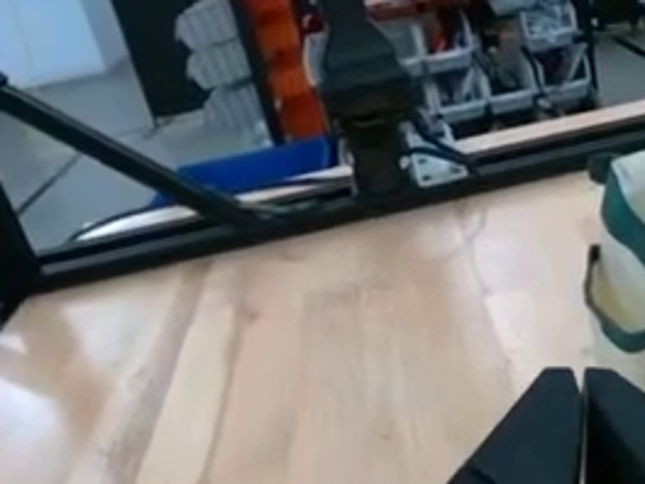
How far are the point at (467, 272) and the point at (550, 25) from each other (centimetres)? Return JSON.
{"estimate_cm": 183.9}
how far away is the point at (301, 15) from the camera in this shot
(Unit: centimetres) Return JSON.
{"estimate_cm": 268.0}
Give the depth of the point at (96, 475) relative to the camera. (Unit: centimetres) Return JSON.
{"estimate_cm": 52.1}
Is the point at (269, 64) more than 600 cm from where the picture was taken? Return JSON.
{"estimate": false}
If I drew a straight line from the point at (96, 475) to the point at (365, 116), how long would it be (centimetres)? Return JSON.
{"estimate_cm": 40.4}
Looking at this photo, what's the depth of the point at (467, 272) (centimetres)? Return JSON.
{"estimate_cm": 63.1}
